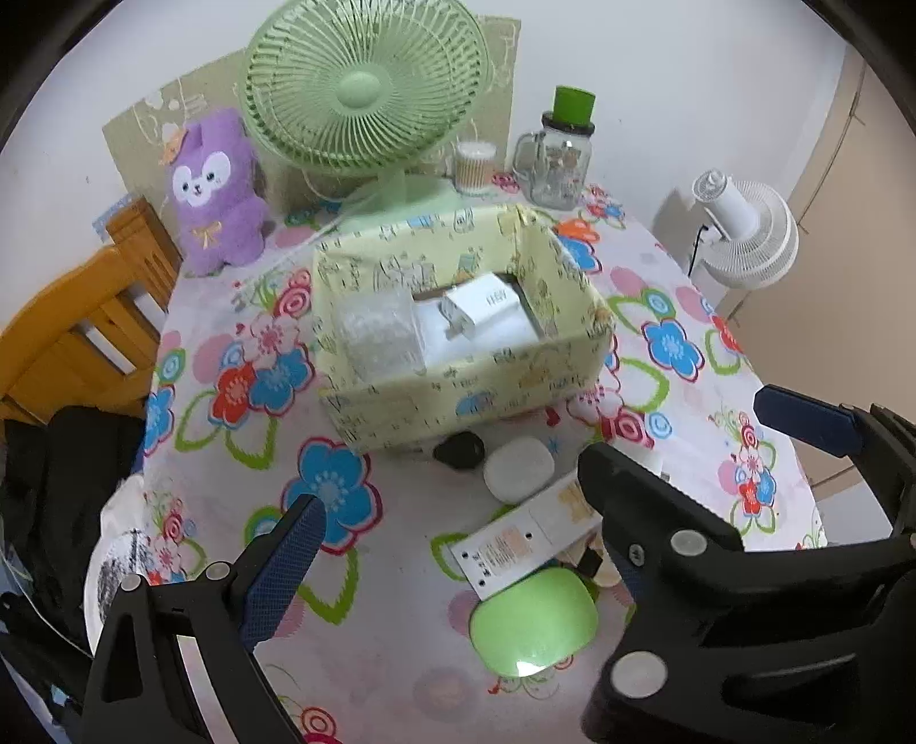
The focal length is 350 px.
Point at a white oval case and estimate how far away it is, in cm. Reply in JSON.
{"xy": [518, 469], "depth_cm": 25.5}
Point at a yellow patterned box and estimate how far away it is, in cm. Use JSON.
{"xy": [458, 400], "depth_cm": 22.9}
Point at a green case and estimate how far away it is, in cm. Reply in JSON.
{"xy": [535, 626], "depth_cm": 20.8}
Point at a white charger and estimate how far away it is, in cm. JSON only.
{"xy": [487, 303], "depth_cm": 30.5}
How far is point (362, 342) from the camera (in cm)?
24.4
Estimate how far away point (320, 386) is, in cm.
19.4
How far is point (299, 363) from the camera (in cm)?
31.2
